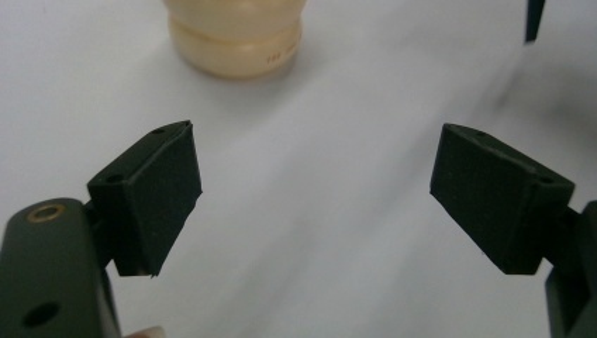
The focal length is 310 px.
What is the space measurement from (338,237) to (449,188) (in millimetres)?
97

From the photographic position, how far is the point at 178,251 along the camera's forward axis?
16.7cm

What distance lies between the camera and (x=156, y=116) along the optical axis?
21.2 centimetres

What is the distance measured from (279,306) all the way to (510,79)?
0.918 feet

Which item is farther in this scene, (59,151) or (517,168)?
(59,151)

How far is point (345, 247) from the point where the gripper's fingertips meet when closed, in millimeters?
91

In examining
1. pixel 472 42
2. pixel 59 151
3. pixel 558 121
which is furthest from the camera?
pixel 472 42

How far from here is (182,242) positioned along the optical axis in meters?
0.170

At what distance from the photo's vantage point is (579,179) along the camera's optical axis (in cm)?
22.8

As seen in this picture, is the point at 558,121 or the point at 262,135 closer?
the point at 262,135

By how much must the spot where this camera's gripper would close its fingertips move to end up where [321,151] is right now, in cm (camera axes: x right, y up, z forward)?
(1.1, 0.8, 10.5)

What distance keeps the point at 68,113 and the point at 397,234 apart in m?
0.230

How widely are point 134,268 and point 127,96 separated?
7.11 inches

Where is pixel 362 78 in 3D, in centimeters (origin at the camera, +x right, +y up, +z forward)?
(5.3, 7.6, 25.4)

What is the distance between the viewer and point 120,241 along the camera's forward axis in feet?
0.238

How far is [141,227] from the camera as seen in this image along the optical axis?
0.236 feet

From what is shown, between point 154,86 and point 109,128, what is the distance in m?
0.046

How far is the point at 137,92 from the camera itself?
0.220 m

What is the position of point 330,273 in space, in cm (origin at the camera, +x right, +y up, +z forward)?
(1.8, -5.9, 17.1)

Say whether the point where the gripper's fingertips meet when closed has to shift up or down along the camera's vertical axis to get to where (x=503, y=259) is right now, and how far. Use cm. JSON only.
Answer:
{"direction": "down", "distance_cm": 2.8}

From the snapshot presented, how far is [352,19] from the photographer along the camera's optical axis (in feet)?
0.960

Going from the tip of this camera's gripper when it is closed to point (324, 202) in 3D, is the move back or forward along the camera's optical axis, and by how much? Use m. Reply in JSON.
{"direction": "forward", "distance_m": 0.085}

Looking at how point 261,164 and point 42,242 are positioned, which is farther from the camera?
point 261,164

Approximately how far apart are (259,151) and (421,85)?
15.1cm

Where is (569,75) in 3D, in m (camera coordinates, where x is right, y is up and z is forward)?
(0.259, 0.090, 0.290)

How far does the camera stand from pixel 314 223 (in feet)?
0.608

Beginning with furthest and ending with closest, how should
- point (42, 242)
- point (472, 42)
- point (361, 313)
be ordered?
point (472, 42) → point (361, 313) → point (42, 242)
